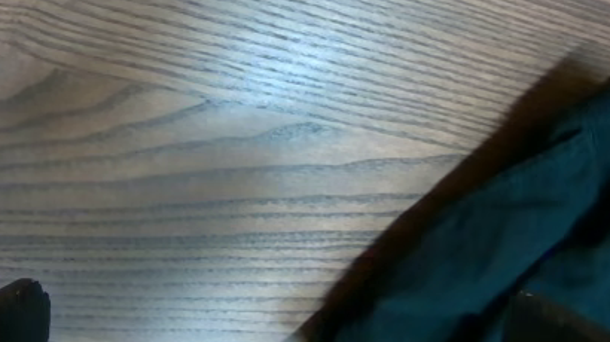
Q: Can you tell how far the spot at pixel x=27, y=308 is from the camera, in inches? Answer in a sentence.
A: In this image, the depth of the spot at pixel x=27, y=308 is roughly 3.4 in.
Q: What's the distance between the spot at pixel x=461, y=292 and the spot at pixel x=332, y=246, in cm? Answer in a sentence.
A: A straight line from the spot at pixel x=461, y=292 to the spot at pixel x=332, y=246 would be 6.4 cm long.
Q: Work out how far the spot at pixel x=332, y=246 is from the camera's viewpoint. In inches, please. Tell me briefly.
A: The depth of the spot at pixel x=332, y=246 is 9.6 in.
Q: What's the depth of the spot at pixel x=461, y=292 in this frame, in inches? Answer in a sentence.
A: Seen from the camera, the spot at pixel x=461, y=292 lies at a depth of 9.3 in.
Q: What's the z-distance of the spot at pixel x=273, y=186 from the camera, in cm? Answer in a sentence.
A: The estimated depth of the spot at pixel x=273, y=186 from the camera is 23.0 cm.
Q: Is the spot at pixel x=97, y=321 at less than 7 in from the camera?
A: No
